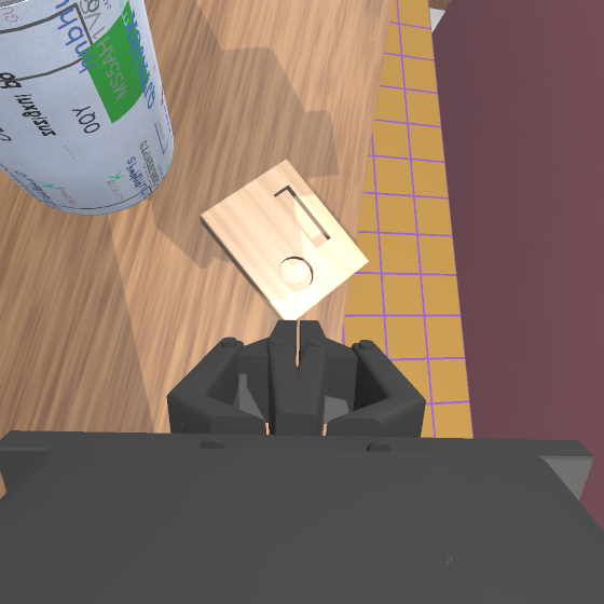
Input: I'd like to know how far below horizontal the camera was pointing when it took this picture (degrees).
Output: 75
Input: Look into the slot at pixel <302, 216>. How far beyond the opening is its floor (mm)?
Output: 5
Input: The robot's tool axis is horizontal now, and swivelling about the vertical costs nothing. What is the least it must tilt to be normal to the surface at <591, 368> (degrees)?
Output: 0
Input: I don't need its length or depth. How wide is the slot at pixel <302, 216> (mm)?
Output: 10
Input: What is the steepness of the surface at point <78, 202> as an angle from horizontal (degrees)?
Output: 90
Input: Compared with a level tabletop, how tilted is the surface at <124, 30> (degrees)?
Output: 90
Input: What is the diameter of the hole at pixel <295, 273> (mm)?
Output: 17
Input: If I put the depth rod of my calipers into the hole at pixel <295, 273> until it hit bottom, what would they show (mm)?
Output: 4
